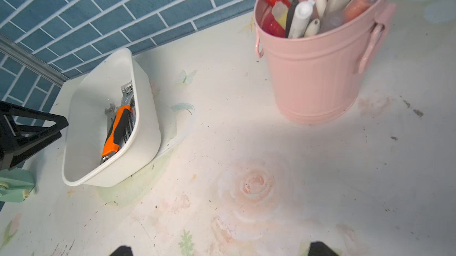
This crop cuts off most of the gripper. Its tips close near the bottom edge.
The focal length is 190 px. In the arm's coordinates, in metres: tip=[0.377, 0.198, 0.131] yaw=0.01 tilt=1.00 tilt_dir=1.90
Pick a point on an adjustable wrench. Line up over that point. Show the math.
Adjustable wrench: at (117, 126)
Spot straight below the gripper: (267, 247)
Error right in the image: about -0.241 m
Error up in the image: about 0.181 m
Image right, in the arm's axes = (cos(yaw), sin(yaw)) = (cos(0.01), sin(0.01)) = (1.000, 0.010)
Image up, in the arm's axes = (-sin(yaw), cos(yaw)) = (-0.010, 1.000)
Move = error right * image right + error up * image up = -0.241 * (1.000, 0.010) + 0.181 * (-0.010, 1.000) = (-0.243, 0.179) m
Target = tip + move = (0.377, 0.198) + (-0.243, 0.179) = (0.134, 0.377) m
Distance to move = sqrt((-0.243)^2 + 0.179^2) = 0.302 m
Lined up before moving (within 0.02 m)? 0.302 >= 0.02, so no
